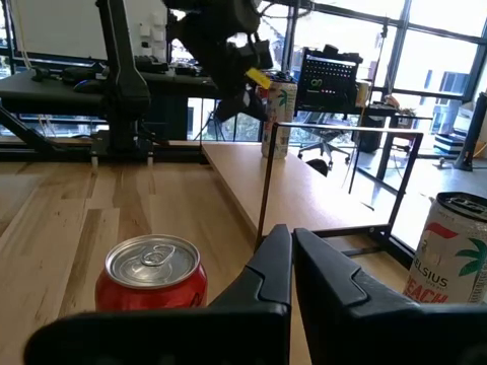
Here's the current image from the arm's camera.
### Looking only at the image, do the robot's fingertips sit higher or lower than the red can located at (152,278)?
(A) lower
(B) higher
B

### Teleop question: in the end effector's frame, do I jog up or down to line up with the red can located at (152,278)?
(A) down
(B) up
A

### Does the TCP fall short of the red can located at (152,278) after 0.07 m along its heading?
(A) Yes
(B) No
B

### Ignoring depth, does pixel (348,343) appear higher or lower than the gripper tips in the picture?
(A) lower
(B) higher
A

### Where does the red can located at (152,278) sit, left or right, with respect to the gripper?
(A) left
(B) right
A

